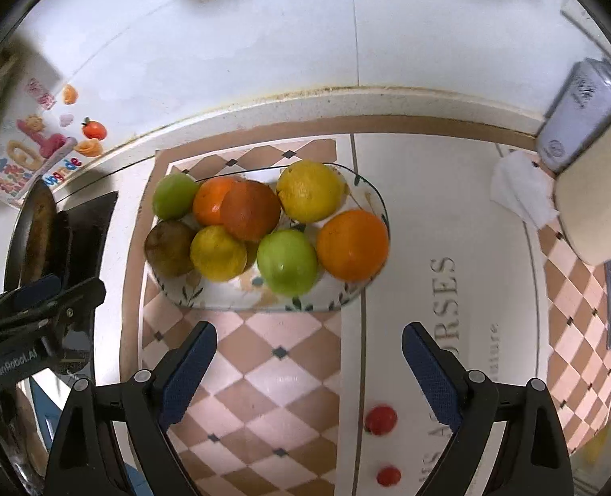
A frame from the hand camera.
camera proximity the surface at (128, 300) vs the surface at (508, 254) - the surface at (508, 254)
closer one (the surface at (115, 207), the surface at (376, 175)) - the surface at (376, 175)
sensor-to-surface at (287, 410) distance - 8 inches
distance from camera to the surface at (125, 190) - 14 inches
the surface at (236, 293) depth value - 10 inches
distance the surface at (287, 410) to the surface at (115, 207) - 17 inches
